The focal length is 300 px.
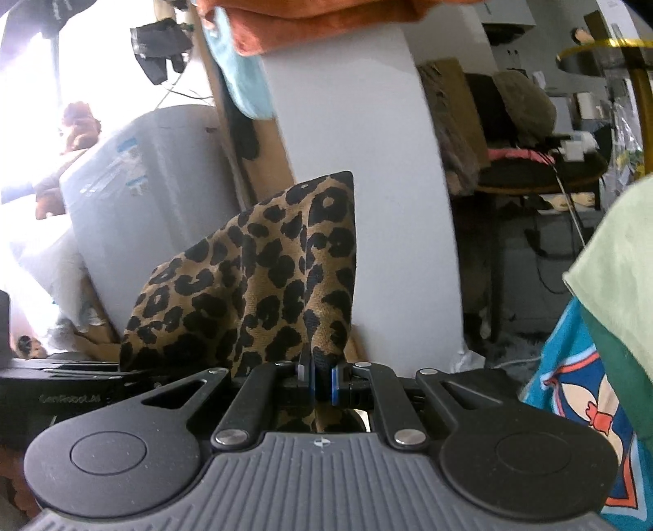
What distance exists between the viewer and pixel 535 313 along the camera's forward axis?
2.002 ft

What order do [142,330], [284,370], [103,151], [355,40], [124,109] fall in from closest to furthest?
1. [284,370]
2. [142,330]
3. [355,40]
4. [103,151]
5. [124,109]

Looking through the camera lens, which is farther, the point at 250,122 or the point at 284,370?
the point at 250,122

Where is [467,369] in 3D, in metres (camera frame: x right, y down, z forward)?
(0.298, 0.192, 0.560)

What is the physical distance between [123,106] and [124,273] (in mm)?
768

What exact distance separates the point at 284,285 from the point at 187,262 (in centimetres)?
6.7

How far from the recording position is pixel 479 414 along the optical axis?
6.1 centimetres

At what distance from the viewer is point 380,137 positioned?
43.2 centimetres

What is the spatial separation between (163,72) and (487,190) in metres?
1.000

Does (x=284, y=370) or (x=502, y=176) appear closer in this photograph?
(x=284, y=370)

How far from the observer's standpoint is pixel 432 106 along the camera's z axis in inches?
18.24

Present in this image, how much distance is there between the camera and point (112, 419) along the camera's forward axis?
0.170 ft

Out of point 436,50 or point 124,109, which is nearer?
point 436,50

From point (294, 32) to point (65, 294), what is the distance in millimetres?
959

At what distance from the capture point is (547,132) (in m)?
0.688

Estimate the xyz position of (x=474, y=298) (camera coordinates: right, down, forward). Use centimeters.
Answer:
(40.8, 6.0, 75.3)

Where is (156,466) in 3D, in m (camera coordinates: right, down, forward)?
(-0.031, 0.036, 0.042)

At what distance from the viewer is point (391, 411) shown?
0.216 feet

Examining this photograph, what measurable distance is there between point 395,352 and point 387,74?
505 millimetres

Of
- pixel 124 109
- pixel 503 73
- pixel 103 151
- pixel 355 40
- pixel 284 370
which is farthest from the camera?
pixel 124 109

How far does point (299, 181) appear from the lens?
478 millimetres

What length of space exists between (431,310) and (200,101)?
0.946 metres

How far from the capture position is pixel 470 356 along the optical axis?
1.850ft
